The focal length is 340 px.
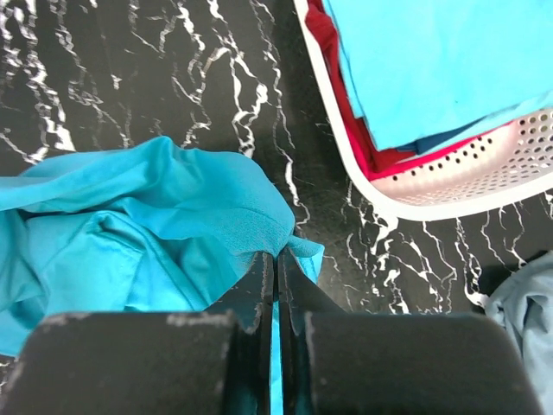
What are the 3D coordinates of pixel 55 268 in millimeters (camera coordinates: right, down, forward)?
(-212, 54, 316)

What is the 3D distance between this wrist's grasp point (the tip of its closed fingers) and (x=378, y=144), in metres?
0.19

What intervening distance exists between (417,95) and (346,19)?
0.296 feet

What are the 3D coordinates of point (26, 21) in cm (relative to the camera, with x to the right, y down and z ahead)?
(-27.5, -20.6, 36.4)

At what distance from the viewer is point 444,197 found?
32.3 cm

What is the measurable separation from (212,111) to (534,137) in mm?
339

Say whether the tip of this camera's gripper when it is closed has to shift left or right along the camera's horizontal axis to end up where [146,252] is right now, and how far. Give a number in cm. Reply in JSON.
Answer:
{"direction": "left", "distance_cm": 13.0}

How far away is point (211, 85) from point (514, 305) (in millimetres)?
392

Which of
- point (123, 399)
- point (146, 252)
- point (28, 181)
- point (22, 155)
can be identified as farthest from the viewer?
point (22, 155)

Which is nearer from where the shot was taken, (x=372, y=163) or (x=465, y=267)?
(x=372, y=163)

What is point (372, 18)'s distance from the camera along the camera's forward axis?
0.29 m

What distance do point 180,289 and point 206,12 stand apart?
0.984 feet

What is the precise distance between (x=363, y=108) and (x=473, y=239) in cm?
20.5

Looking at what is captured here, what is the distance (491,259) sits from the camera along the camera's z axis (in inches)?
14.83

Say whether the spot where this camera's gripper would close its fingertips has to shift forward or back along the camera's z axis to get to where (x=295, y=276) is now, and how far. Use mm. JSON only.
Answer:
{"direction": "back", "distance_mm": 43}

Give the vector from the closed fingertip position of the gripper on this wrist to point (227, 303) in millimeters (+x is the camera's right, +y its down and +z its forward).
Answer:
(-11, 4, -64)

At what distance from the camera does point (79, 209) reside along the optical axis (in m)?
0.33

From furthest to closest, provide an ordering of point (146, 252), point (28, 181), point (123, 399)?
1. point (146, 252)
2. point (28, 181)
3. point (123, 399)

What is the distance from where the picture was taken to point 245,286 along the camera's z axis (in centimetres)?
9.8

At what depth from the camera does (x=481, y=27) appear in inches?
11.02

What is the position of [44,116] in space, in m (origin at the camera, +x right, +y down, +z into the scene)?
(-0.254, -0.102, 0.361)

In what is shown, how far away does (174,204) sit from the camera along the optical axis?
0.34 m

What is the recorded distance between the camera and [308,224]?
369 millimetres

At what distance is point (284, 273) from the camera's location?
109 millimetres

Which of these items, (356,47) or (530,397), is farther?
(356,47)

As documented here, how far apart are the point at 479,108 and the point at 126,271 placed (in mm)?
361

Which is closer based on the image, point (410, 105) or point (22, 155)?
point (410, 105)
